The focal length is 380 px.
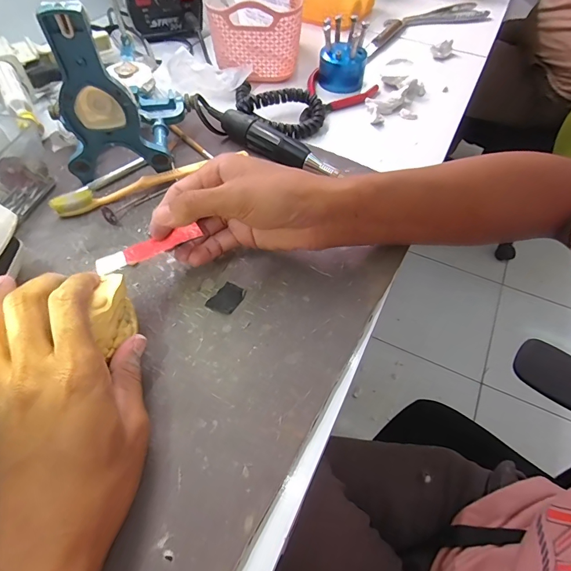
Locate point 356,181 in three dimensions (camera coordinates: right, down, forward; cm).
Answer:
(4.9, -7.3, 26.9)

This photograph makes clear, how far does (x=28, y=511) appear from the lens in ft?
0.56

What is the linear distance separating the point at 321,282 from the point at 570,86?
1.19 meters

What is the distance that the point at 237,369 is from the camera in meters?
0.26

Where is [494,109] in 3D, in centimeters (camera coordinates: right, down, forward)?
(63.0, -53.1, 115.7)

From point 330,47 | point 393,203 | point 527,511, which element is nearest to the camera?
point 393,203

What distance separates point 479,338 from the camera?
3.798 feet

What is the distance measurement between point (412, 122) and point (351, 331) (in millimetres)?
320

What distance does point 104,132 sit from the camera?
0.34 metres

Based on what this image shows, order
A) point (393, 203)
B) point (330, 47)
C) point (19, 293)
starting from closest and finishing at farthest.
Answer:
point (19, 293) < point (393, 203) < point (330, 47)

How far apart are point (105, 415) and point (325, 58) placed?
478 mm

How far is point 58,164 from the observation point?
38.4cm

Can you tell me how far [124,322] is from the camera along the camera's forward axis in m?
0.25

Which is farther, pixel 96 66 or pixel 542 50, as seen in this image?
pixel 542 50

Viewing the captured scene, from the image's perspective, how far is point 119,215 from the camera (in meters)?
0.35

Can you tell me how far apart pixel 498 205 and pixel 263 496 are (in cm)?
27.8

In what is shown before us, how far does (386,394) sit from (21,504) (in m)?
1.03

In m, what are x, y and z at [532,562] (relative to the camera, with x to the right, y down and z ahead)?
(0.197, 0.221, 0.306)

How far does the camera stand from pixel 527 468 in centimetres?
61.1

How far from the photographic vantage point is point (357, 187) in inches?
10.52

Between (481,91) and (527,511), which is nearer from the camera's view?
(527,511)

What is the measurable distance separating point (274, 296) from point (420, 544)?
33.8 centimetres

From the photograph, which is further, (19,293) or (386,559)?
(386,559)
